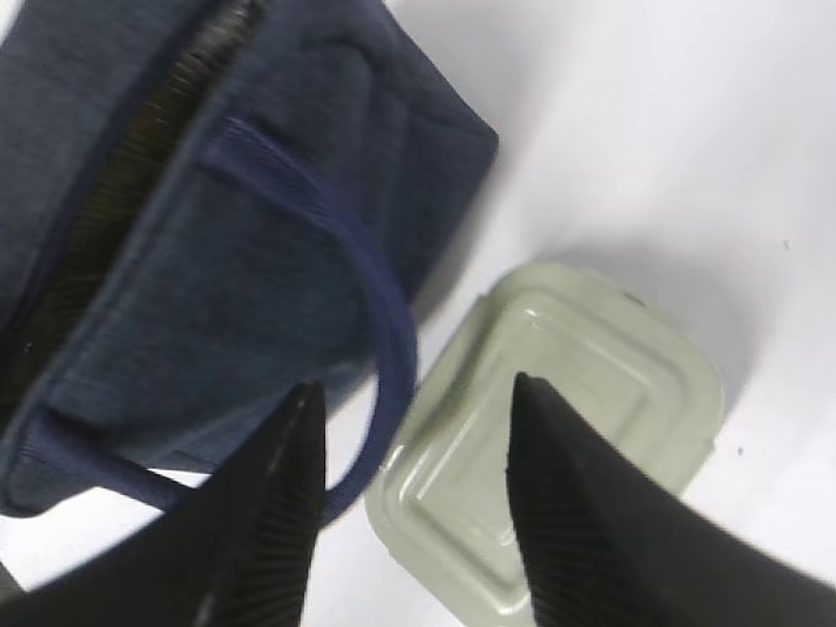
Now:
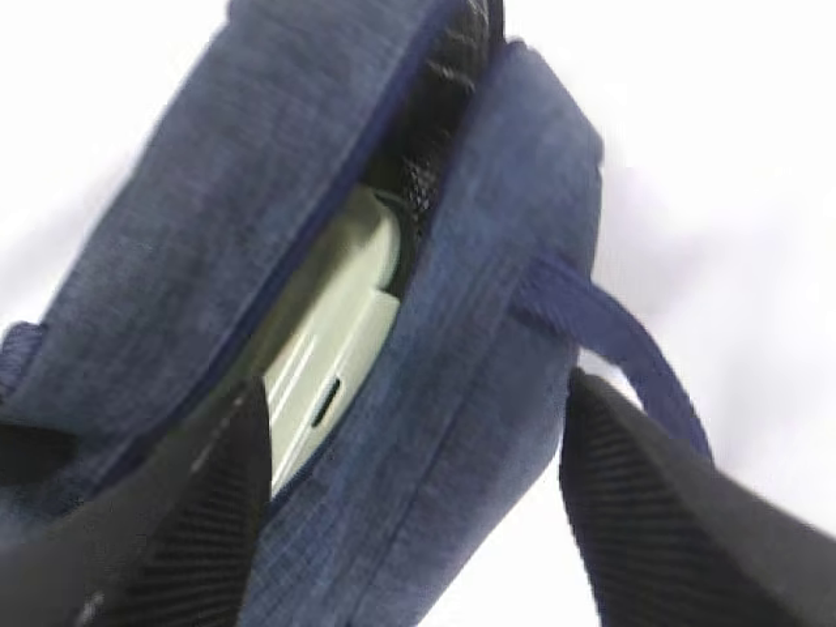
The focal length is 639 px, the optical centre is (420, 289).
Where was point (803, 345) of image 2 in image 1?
[640, 167]
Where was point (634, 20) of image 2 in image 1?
out of view
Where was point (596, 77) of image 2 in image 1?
out of view
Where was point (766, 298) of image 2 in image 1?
[600, 135]
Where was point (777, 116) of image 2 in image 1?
out of view
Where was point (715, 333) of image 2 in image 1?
[561, 182]
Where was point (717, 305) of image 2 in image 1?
[559, 156]
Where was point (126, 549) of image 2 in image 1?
on the gripper
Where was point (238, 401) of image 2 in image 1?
on the gripper
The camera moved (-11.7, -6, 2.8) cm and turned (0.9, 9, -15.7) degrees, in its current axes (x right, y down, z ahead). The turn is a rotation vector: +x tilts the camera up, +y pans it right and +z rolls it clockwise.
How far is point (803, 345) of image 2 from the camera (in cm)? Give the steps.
Match in image 1: (640, 167)
Lens distortion: small
With the camera's turn undone = (640, 167) rotated by (-0.9, -9, 15.7) degrees = (555, 230)
Shift in x = 555 - 803 = -248 px
Pixels from centre = 555 - 420 = 135 px
Depth = (focal length · move right - pixels from centre · move ahead) / shift = (639 · (-11.7) - 135 · 2.8) / (-248) = (-7476.3 - 378) / (-248) = -7854.3 / (-248) = 31.7 cm
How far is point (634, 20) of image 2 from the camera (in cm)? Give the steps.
Match in image 1: out of view, so can't triangulate
Depth ≈ 38.9 cm
